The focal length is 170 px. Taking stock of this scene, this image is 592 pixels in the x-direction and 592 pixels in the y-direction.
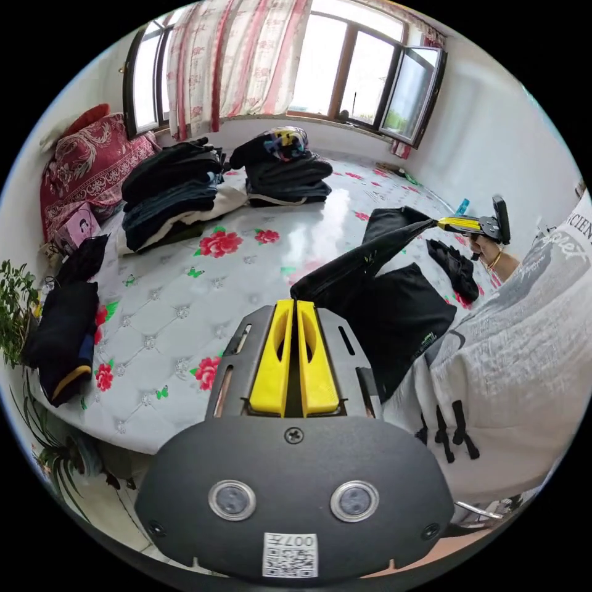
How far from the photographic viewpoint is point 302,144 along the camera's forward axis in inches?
18.40

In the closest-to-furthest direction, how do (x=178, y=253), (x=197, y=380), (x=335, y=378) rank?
(x=335, y=378) → (x=197, y=380) → (x=178, y=253)

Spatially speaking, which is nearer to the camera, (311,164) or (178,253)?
(178,253)

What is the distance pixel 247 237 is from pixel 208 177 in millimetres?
233

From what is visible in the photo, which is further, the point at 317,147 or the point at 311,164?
the point at 317,147

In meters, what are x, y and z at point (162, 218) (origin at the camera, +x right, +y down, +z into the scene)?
(-0.431, -0.253, 0.407)

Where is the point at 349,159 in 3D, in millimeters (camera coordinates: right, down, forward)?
(528, -1472, 1427)

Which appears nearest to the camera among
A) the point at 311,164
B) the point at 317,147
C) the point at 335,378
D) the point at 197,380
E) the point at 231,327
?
the point at 335,378

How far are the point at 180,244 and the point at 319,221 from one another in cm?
50.1

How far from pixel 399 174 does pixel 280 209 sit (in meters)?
1.811

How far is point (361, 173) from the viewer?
45.68 inches

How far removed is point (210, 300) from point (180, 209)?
33.4 cm

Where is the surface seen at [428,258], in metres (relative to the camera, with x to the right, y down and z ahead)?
(0.550, -0.173, 0.605)

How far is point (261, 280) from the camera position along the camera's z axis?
430 millimetres

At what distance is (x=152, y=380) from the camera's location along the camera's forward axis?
0.850ft

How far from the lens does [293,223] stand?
584mm

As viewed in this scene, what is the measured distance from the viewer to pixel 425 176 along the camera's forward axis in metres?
1.307

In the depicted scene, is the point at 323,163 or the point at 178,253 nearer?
the point at 178,253

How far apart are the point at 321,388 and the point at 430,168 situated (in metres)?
2.262

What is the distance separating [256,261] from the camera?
463 millimetres

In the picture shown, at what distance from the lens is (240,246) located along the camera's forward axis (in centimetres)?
49.0

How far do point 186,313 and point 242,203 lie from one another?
0.476m

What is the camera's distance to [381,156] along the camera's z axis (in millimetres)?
1423
